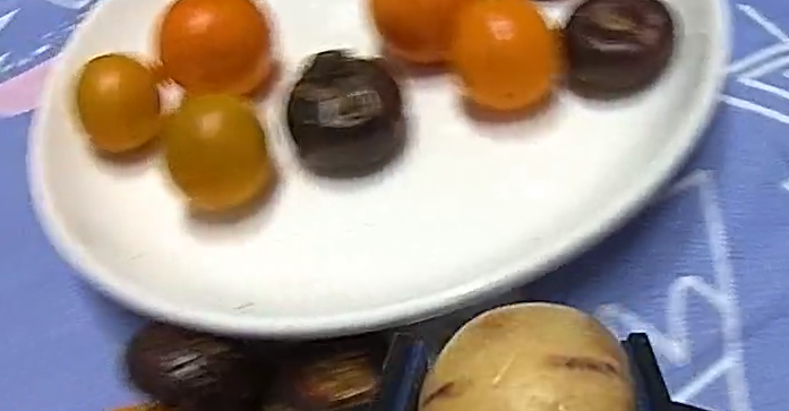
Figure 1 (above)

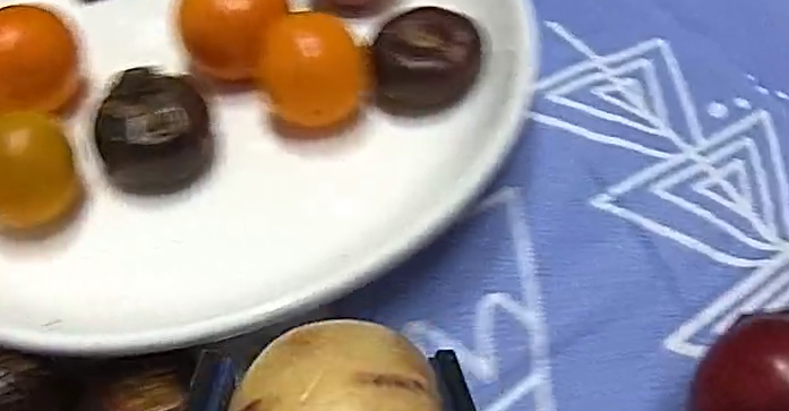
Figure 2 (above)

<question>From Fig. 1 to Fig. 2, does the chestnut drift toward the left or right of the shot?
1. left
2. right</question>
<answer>1</answer>
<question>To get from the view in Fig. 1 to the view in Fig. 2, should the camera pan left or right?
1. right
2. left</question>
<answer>1</answer>
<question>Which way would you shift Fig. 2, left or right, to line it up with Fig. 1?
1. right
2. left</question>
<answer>1</answer>
